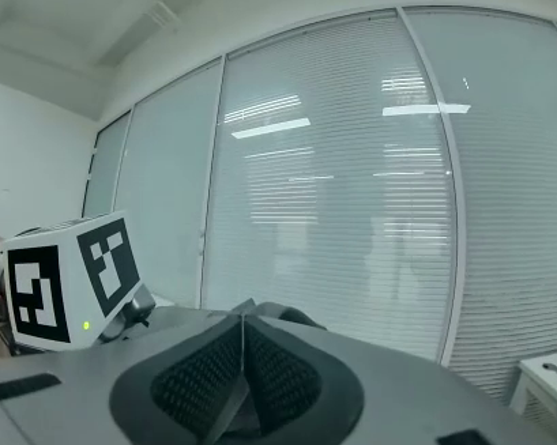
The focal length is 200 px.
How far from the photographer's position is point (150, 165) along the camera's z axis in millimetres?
1233

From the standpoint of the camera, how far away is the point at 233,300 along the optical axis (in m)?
0.920

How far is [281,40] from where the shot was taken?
0.944m

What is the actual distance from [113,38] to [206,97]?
1.960 m

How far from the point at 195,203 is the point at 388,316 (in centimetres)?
101.5

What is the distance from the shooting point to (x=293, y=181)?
0.866 m

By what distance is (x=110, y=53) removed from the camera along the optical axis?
1.633m

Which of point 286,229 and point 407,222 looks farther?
point 286,229

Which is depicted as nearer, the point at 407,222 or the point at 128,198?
the point at 407,222

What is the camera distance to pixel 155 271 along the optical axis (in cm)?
111.3

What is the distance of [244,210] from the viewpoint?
940 mm

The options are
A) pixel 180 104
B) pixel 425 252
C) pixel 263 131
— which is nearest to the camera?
pixel 425 252

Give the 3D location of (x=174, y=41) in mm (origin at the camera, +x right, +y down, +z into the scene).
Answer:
(-886, -1683, 1335)

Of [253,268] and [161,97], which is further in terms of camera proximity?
[161,97]

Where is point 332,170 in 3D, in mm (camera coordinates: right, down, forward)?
(220, -203, 809)

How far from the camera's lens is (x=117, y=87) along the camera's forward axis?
169.7 centimetres

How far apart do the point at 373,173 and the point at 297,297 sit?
56.2cm

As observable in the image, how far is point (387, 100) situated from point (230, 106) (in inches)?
30.94

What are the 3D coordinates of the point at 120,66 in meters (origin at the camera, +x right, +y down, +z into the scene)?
(-2.045, -2.133, 1.808)

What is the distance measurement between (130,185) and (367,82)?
166.7 cm

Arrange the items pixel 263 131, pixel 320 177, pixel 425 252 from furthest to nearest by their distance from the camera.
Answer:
pixel 263 131 > pixel 320 177 > pixel 425 252

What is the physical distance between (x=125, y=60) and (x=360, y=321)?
3516 millimetres

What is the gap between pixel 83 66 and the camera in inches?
57.56
